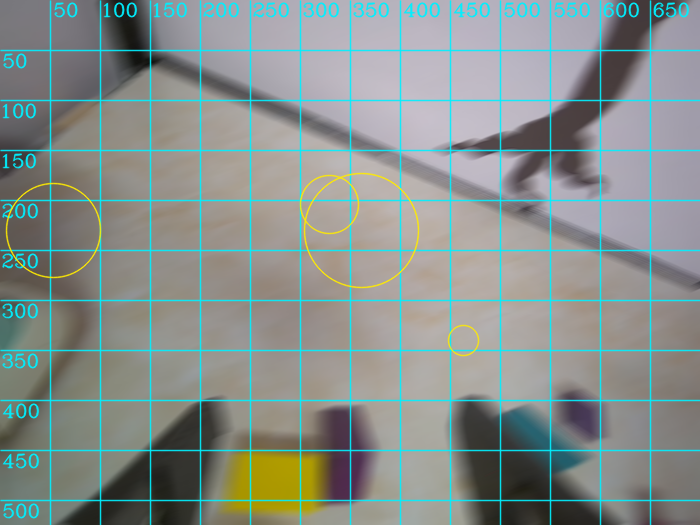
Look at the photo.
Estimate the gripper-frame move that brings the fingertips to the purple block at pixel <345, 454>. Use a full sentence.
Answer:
Relative to the jaws and in their own frame, the purple block at pixel <345, 454> is 6 millimetres right, 119 millimetres down and 59 millimetres forward.
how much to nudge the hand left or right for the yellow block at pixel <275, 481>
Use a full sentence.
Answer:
The lateral offset of the yellow block at pixel <275, 481> from the gripper fingertips is 40 millimetres left.
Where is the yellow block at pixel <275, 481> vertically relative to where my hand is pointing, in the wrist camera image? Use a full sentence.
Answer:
Looking through the wrist camera, the vertical separation between the gripper's forward line and the yellow block at pixel <275, 481> is 128 millimetres down.
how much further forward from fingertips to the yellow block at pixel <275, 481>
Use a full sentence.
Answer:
The forward offset of the yellow block at pixel <275, 481> from the gripper's fingertips along the gripper's axis is 47 millimetres.
